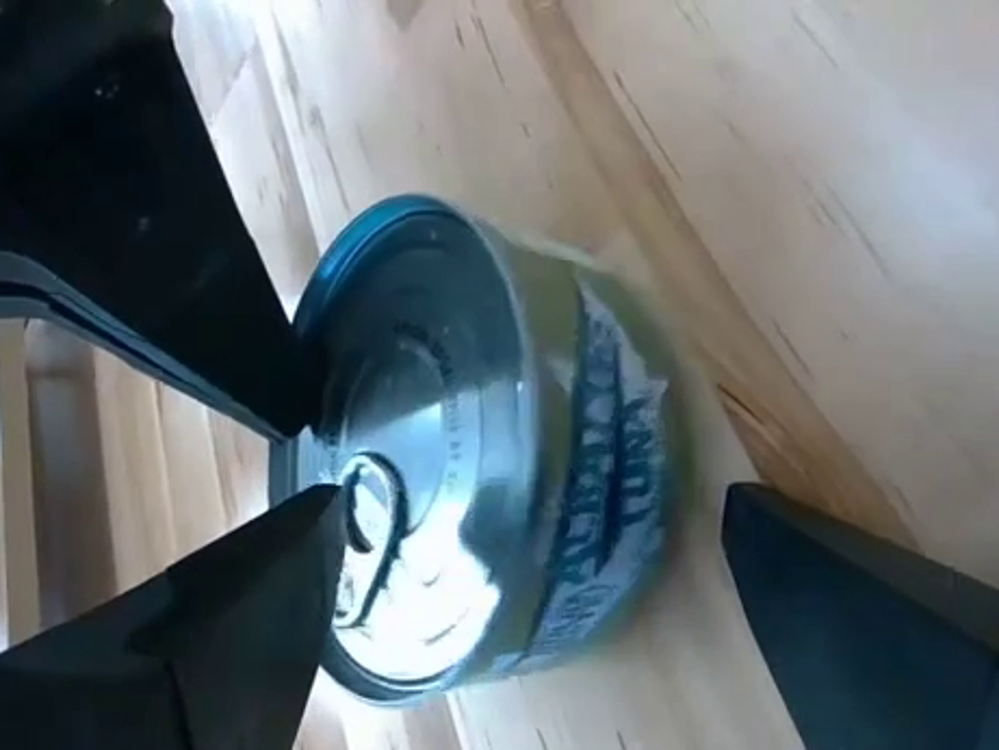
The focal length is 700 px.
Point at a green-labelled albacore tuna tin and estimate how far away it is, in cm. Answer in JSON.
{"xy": [490, 434], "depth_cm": 10.7}
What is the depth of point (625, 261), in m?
0.128
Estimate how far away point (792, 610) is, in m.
0.088
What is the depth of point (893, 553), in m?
0.079
